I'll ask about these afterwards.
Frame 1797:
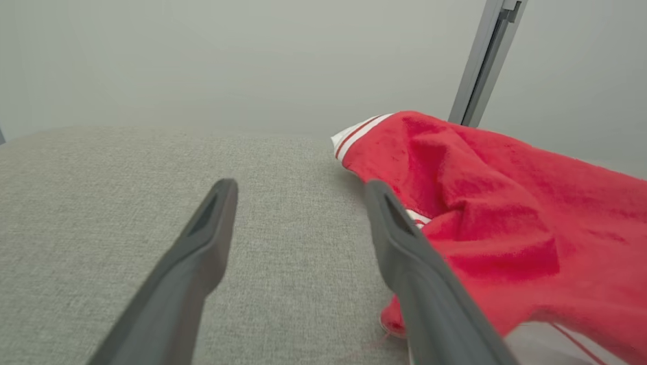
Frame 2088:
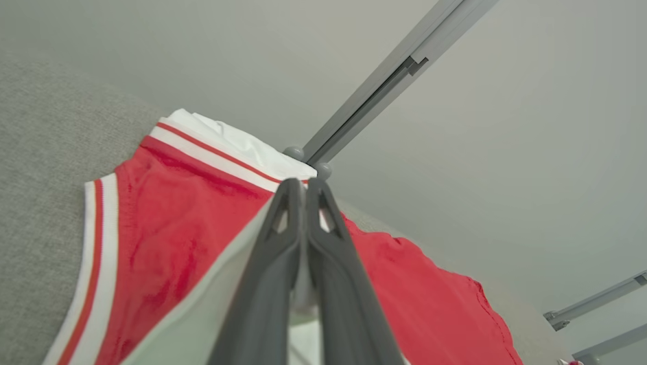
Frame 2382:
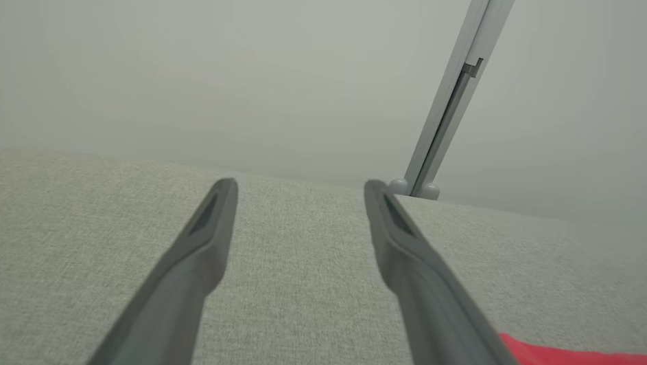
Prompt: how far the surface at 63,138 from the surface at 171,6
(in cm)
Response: 35.6 cm

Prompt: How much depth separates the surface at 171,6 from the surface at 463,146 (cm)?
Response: 15.7 cm

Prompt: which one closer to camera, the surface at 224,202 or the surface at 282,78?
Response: the surface at 224,202

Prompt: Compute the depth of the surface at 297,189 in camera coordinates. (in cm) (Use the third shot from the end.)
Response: 28.3 cm

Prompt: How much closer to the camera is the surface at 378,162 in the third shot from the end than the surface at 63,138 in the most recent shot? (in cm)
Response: 37.5 cm

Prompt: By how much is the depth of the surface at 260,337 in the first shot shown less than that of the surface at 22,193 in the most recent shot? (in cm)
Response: 10.1 cm

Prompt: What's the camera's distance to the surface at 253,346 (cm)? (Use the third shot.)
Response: 19.7 cm

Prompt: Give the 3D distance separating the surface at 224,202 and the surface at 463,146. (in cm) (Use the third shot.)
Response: 67.2 cm

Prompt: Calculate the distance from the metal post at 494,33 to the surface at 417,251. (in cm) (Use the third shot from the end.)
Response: 66.3 cm

